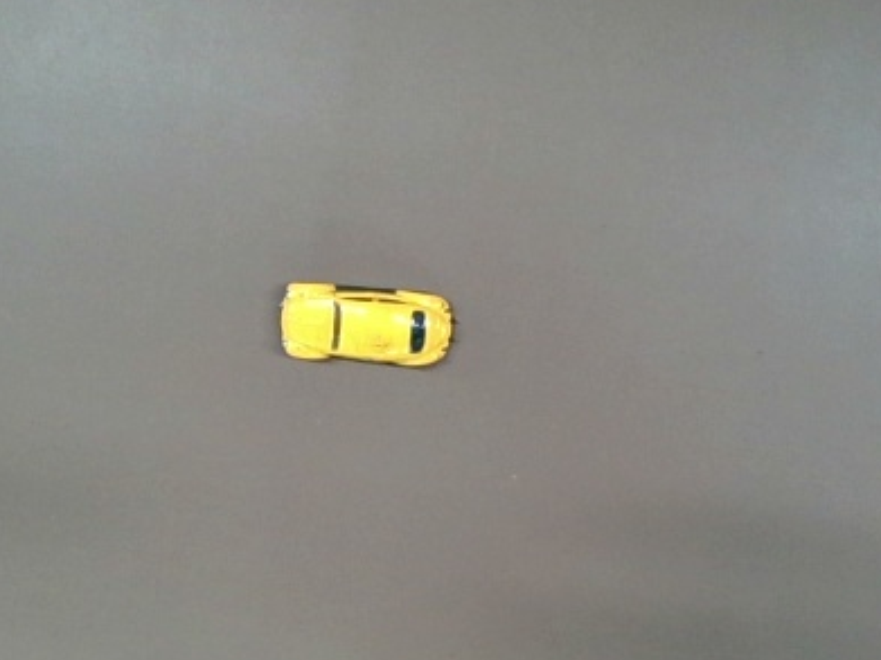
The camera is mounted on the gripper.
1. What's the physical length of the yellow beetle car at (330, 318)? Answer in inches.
roughly 4.1 in
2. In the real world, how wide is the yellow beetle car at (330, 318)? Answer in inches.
roughly 1.7 in
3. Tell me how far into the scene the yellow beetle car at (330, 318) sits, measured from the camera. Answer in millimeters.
roughly 537 mm
